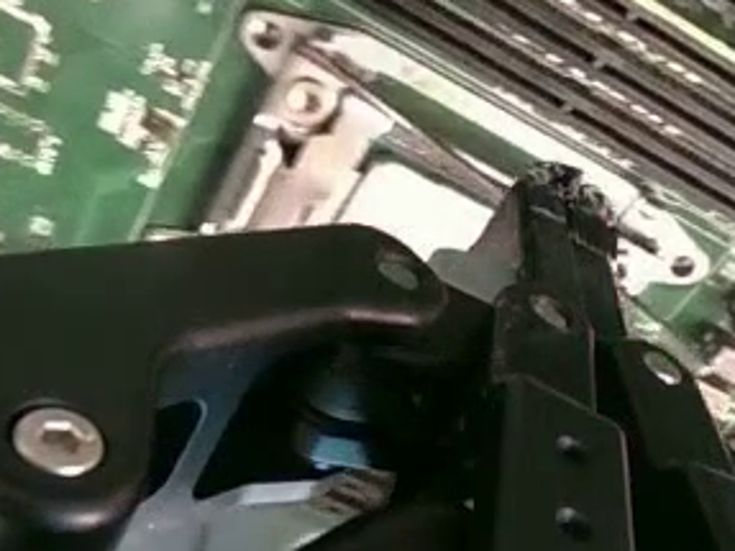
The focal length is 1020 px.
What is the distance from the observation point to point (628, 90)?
0.591 feet

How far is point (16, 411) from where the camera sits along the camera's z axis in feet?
0.246

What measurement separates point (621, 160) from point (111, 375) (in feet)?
0.443

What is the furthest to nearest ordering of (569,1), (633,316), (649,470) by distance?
1. (633,316)
2. (569,1)
3. (649,470)

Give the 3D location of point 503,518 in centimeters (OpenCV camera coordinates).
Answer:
(1.1, 1.9, 7.8)

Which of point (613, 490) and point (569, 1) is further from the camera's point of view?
point (569, 1)

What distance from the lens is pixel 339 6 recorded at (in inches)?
7.34

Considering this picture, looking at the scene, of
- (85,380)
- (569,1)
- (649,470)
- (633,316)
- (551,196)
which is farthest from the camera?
(633,316)

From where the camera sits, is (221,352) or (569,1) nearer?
(221,352)

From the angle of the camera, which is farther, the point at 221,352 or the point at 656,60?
the point at 656,60

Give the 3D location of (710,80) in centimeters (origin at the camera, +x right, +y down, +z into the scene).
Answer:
(6.1, -3.5, 17.6)

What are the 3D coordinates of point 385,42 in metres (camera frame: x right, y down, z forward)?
(0.004, -0.043, 0.188)

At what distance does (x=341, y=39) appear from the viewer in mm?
188

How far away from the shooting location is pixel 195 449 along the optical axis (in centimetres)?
9.8

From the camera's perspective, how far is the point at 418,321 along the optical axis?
4.23 inches

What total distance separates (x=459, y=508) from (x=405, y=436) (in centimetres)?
2.4

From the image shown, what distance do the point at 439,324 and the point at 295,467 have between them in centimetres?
2.2

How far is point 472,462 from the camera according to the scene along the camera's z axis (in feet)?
0.308

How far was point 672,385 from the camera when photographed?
0.118 m

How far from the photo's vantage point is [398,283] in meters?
0.111

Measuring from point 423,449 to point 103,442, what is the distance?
0.045 metres

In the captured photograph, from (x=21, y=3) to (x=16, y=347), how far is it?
0.135 metres

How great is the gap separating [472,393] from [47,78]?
0.436 feet
